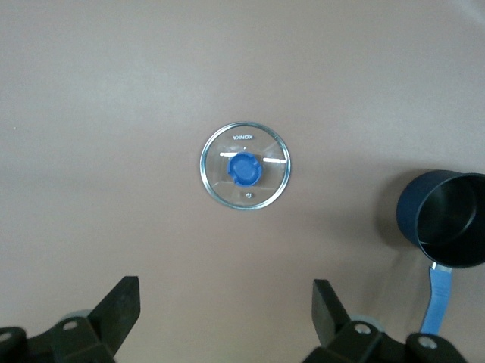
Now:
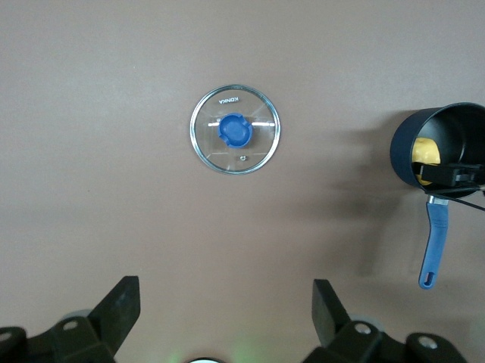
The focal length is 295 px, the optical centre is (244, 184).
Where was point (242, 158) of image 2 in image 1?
[248, 195]
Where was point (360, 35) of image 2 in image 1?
[383, 89]
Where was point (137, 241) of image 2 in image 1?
[133, 260]
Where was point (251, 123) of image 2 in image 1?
[262, 161]
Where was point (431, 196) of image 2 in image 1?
[434, 262]
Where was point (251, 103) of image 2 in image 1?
[264, 140]
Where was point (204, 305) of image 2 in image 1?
[190, 333]
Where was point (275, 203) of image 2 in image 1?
[275, 243]
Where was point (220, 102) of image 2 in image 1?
[233, 138]
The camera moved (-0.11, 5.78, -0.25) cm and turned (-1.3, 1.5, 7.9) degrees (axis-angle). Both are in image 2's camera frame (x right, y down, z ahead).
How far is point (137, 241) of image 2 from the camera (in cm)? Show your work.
Match in image 1: (133, 260)
Lens distortion: small
Corrected for the turn = (133, 260) rotated by (1.3, -1.5, -7.9) degrees = (136, 269)
Parallax in y = 269 - 241 = 28 px
Pixels from centre = 269 - 184 = 85 px
Depth = (focal length · move down - pixels from centre · move ahead) / parallax = (295 · 5.78 - 85 · (-0.25)) / 28 = (1705.1 - (-21.25)) / 28 = 1726.35 / 28 = 61.7 cm
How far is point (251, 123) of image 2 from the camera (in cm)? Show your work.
Match in image 1: (262, 161)
Lens distortion: small
Corrected for the turn = (262, 161) rotated by (1.3, -1.5, -7.9) degrees = (251, 153)
Parallax in y = 153 - 123 = 30 px
Pixels from centre = 153 - 184 = -31 px
Depth = (focal length · move down - pixels from centre · move ahead) / parallax = (295 · 5.78 - (-31) · (-0.25)) / 30 = (1705.1 - 7.75) / 30 = 1697.35 / 30 = 56.6 cm
